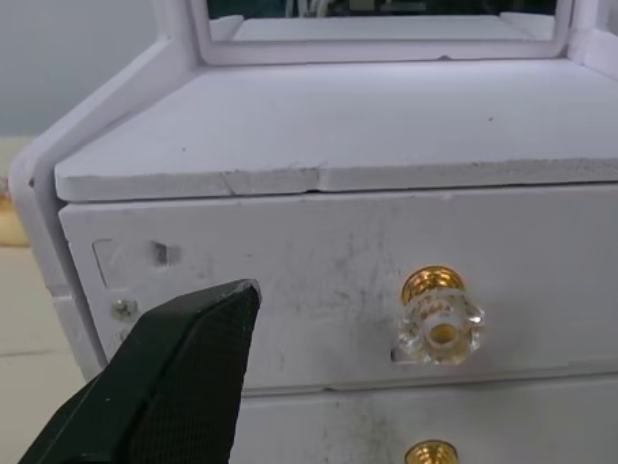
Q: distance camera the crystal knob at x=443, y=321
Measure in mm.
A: 120 millimeters.
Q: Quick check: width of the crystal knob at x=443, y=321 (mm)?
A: 19 millimeters.
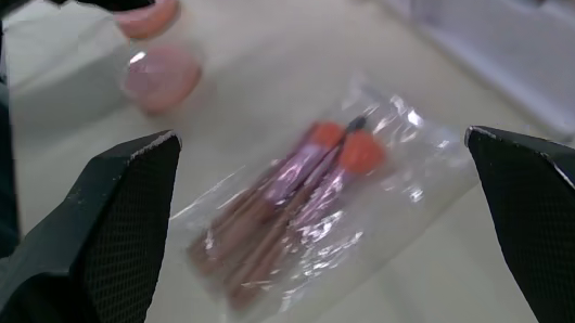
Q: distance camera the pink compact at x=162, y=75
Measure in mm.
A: 290 millimeters.
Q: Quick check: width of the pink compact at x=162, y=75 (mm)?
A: 49 millimeters.
